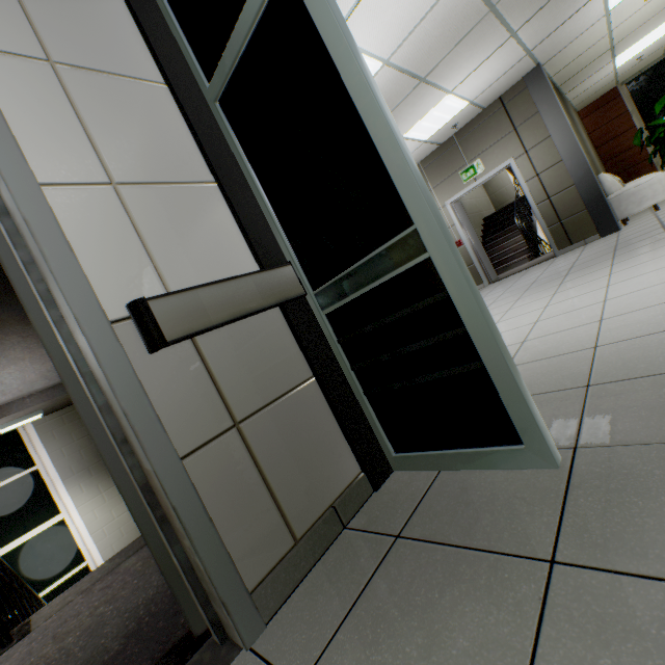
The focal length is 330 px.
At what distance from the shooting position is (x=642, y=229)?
16.1ft

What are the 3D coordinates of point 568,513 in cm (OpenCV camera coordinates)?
(67, 51, 94)

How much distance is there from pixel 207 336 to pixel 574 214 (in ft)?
24.5

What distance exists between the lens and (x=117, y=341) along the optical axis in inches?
41.7

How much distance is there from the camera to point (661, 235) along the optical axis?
3.88 metres

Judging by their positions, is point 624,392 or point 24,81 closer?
point 24,81

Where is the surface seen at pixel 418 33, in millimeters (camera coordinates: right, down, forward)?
(967, -3371, 3752)

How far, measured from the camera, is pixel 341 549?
127 cm

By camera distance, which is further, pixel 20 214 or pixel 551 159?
pixel 551 159

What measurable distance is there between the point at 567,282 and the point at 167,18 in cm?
433

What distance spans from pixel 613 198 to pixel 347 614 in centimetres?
803

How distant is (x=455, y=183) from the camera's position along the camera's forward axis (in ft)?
24.3

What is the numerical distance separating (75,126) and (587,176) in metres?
7.57

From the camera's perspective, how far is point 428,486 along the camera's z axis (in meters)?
1.38

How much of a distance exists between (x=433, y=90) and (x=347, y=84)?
199 inches

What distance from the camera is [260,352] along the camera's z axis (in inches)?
55.4

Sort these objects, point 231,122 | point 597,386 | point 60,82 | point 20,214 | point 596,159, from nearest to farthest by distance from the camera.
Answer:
point 20,214 < point 60,82 < point 597,386 < point 231,122 < point 596,159

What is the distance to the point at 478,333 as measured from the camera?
45.1 inches

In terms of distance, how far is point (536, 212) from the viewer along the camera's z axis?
21.7ft

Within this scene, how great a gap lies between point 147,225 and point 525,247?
9.57m

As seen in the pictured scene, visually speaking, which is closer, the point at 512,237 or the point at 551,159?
the point at 551,159

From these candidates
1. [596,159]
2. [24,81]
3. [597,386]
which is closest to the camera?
[24,81]

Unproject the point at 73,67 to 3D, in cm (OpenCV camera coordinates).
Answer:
(-99, -102, 127)
